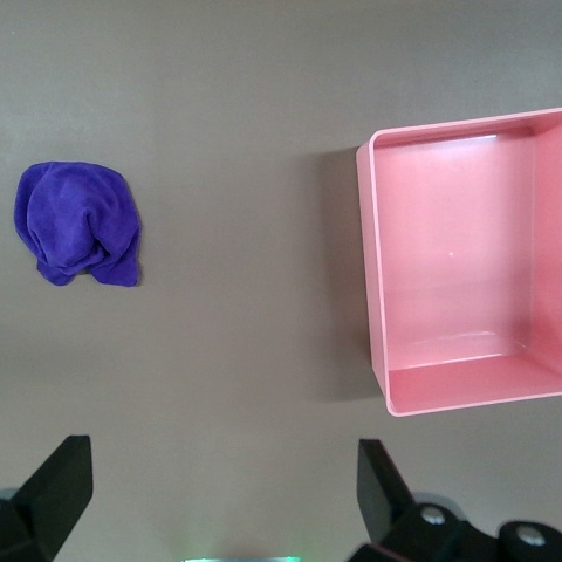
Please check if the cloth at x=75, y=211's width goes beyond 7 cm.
Yes.

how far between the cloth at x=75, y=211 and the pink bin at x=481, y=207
Roughly 49.7 cm.

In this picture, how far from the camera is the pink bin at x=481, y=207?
Roughly 57.4 cm.

